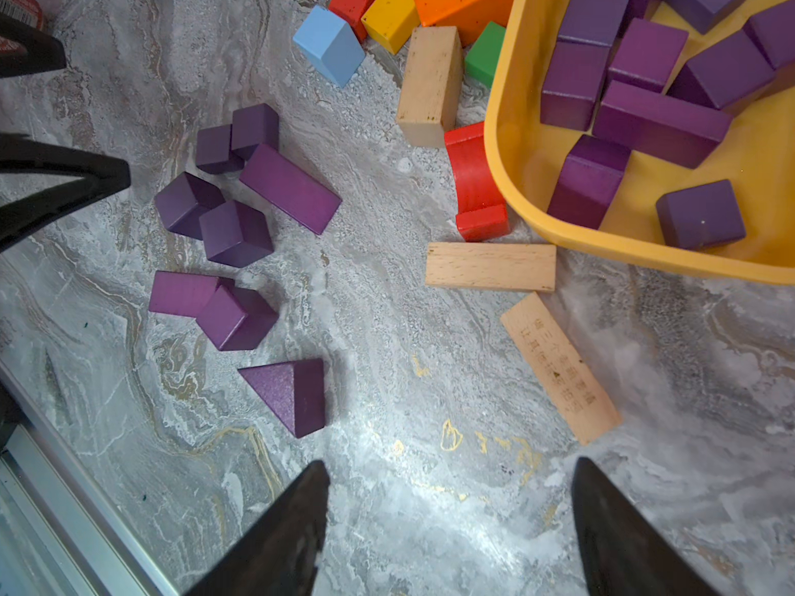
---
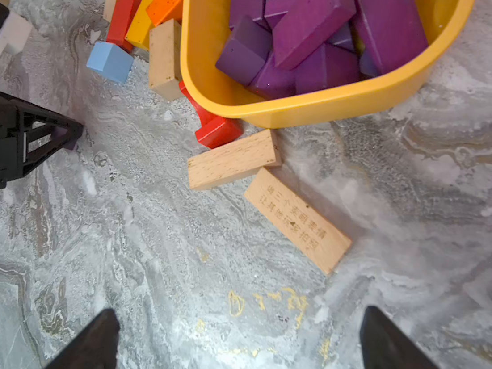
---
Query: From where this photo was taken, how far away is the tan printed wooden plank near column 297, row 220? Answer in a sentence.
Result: The range from the camera to the tan printed wooden plank near column 297, row 220 is 7.7 inches.
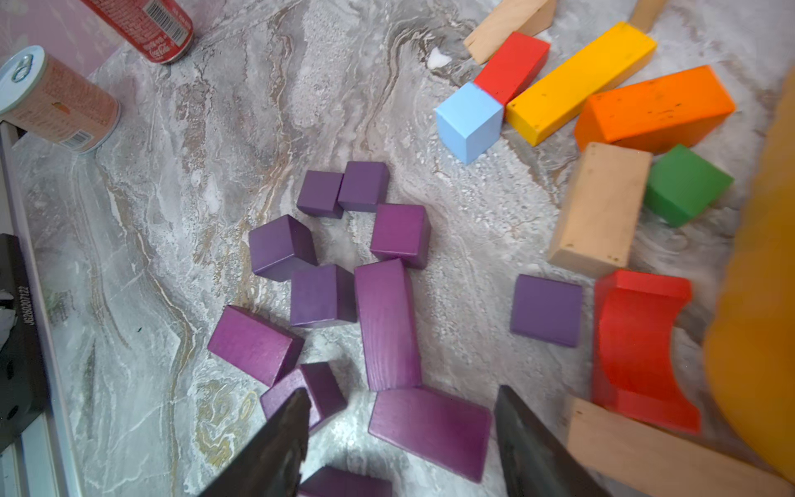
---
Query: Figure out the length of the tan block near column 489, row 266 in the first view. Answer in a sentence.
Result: The maximum extent of the tan block near column 489, row 266 in the first view is roughly 2.9 inches.
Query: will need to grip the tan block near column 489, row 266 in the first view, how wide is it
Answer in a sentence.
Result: A grasp on the tan block near column 489, row 266 in the first view requires a jaw opening of about 1.0 inches.
